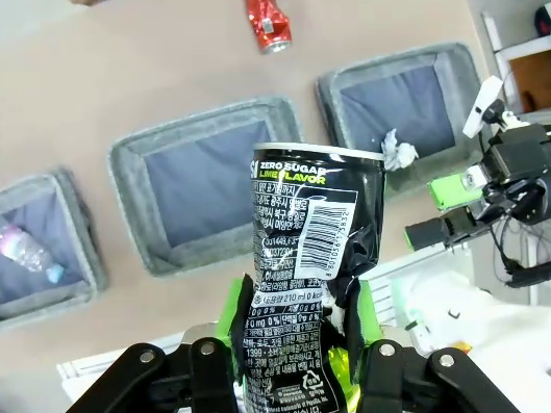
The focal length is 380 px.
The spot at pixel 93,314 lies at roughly 607 millimeters from the camera.
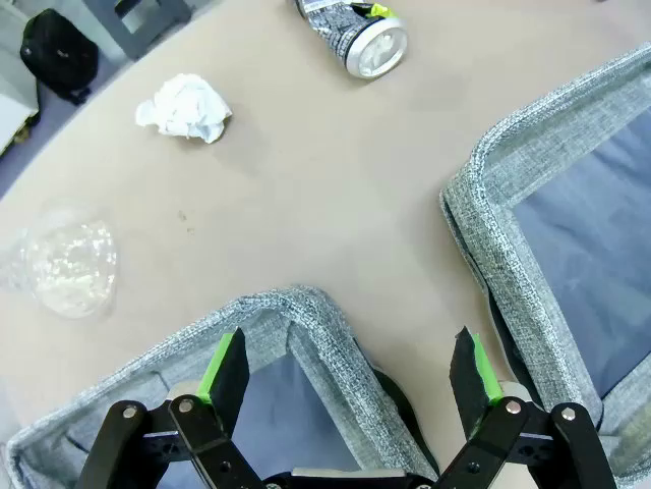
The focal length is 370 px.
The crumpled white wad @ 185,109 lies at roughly 227 millimeters from the camera.
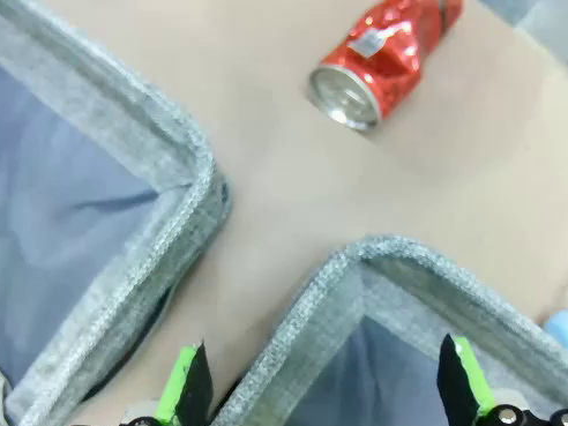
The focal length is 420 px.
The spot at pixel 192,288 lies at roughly 243 millimeters from the camera.
